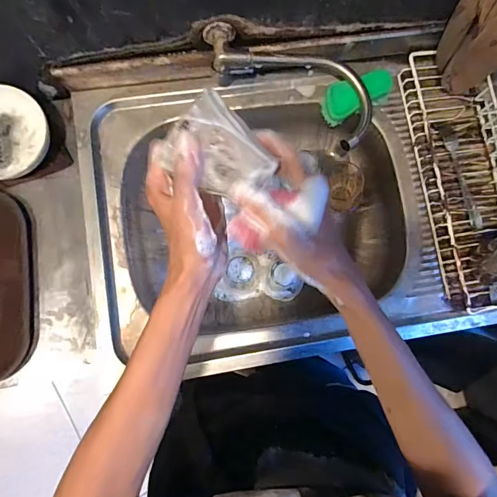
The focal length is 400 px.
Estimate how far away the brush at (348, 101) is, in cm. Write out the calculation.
Opposite edges: (321, 112), (391, 74)
Physical span parallel to the image plane ≈ 13.6 cm
Span in pixels = √((391 − 321)² + (112 − 74)²) = 80 px
Depth = focal length × physical span / span in pixels = 400 × 13.6 / 80 = 68.0 cm
